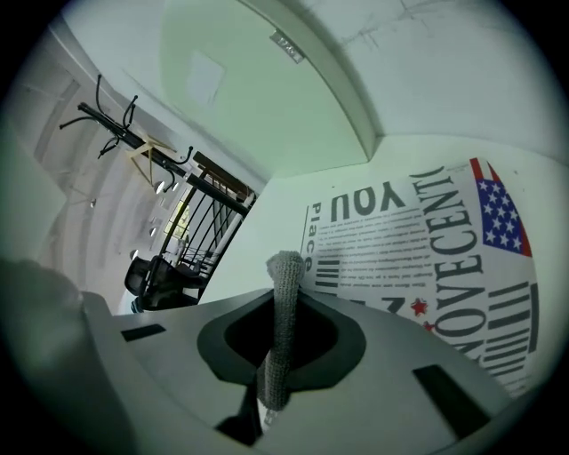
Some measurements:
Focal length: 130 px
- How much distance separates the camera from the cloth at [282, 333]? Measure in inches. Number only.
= 3.2
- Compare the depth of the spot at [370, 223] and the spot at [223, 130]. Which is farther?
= spot at [223, 130]
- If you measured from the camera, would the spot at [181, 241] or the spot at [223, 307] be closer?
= spot at [223, 307]
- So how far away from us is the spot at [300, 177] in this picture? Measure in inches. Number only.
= 10.2
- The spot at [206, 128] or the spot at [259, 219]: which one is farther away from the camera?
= spot at [206, 128]
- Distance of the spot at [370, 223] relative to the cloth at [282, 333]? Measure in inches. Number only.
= 4.0
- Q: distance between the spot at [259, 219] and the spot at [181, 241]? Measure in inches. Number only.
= 85.6
